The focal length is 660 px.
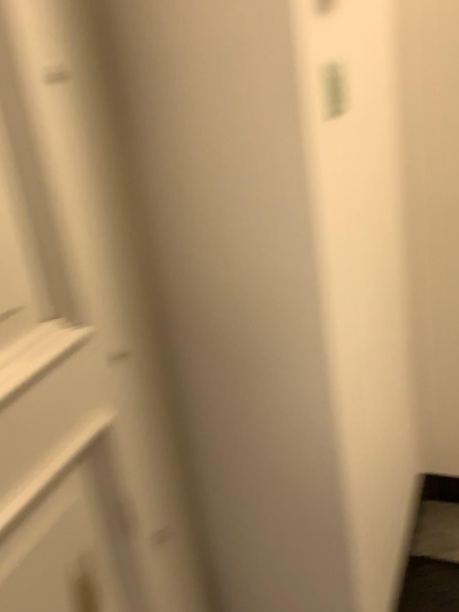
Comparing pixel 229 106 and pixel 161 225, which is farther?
pixel 161 225

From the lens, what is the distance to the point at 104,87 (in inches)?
35.8

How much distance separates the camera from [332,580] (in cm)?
129

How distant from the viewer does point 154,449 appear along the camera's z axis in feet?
3.59

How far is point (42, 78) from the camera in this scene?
797 millimetres

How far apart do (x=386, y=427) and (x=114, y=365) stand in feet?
2.25

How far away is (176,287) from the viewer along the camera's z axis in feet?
3.67

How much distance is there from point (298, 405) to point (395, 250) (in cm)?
55

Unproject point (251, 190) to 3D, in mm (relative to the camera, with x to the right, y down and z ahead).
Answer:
(34, -179, 1013)

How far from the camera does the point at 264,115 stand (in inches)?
38.0

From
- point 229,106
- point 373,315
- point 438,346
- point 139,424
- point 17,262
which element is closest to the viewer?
point 17,262

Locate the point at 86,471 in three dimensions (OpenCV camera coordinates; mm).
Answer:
(-203, 234, 957)

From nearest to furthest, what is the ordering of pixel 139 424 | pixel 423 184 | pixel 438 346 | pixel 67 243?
pixel 67 243 → pixel 139 424 → pixel 423 184 → pixel 438 346

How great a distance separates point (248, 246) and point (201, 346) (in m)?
0.21

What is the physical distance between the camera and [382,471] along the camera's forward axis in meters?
1.41

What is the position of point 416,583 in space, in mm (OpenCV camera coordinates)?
(480, 708, 1725)

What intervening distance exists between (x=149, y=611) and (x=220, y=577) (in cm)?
31

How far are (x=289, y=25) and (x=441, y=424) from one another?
1363mm

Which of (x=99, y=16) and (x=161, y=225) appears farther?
(x=161, y=225)

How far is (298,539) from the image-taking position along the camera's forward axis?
1.28 meters

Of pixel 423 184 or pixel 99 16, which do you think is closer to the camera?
pixel 99 16

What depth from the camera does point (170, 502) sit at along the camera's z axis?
1.15 metres

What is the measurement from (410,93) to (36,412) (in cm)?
119
